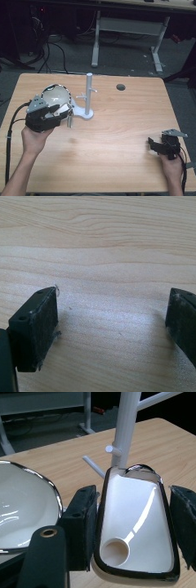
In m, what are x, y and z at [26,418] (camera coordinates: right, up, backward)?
(-0.715, 0.730, -2.007)

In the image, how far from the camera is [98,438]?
0.526 m

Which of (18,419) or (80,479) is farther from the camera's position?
(18,419)

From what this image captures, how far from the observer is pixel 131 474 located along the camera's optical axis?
0.136m

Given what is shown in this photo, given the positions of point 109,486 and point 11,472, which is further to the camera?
point 11,472

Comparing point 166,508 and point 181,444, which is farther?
point 181,444

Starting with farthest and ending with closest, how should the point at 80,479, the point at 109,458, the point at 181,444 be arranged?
the point at 181,444 → the point at 109,458 → the point at 80,479

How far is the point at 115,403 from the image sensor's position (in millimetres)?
2475

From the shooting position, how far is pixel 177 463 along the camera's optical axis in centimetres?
46.1

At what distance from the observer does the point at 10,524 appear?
275 mm

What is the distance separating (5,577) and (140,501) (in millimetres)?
73

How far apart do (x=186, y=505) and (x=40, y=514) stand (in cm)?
23.8

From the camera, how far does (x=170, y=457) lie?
0.478 meters

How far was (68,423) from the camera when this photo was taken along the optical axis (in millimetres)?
2029

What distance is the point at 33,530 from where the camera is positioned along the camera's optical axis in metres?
0.283

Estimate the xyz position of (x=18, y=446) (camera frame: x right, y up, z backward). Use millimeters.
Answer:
(-654, 364, -1657)

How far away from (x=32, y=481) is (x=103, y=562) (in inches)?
8.23

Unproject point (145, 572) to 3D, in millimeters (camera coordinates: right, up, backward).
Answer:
(19, -34, -77)

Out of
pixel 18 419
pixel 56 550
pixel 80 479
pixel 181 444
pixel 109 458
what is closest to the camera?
pixel 56 550

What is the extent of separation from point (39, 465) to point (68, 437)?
1467mm

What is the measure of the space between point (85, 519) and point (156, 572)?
0.119 feet

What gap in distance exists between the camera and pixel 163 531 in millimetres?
89

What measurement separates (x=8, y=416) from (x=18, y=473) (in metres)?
1.937
